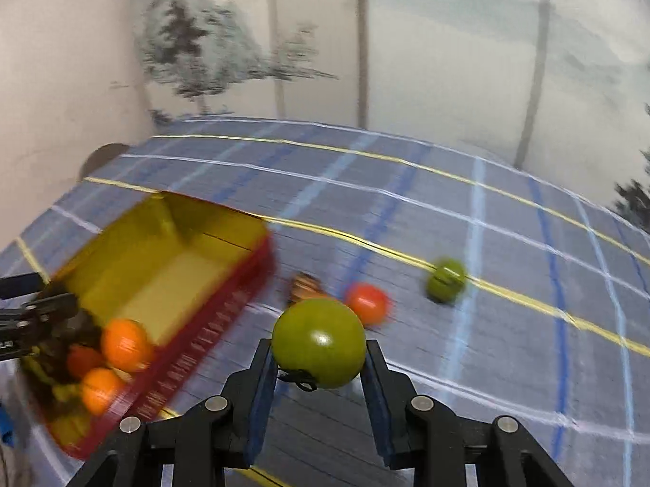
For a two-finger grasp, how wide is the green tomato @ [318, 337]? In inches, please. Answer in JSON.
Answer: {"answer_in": 1.4}
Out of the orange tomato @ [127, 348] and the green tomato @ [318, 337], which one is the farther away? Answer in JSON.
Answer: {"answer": "orange tomato"}
